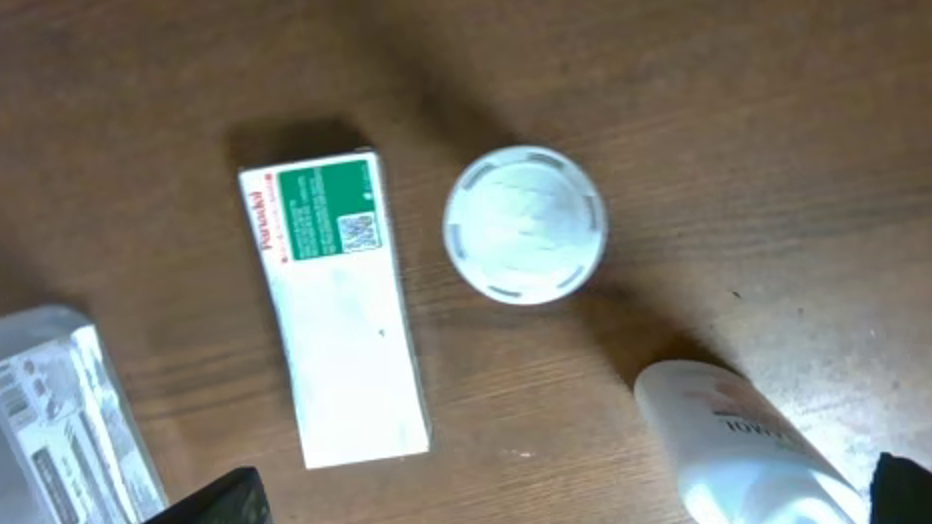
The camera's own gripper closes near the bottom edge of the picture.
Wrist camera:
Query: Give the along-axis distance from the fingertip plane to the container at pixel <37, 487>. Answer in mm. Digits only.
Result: 94
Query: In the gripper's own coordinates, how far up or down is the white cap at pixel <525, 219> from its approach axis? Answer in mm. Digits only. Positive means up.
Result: 23
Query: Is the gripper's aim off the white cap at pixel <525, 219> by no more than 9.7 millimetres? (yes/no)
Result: No.
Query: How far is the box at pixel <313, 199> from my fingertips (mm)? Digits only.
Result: 181
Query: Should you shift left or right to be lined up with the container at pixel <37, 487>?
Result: left
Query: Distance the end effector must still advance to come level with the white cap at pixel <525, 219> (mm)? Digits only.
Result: 58
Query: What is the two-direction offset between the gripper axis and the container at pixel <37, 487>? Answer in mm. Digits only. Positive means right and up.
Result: (-172, -87)
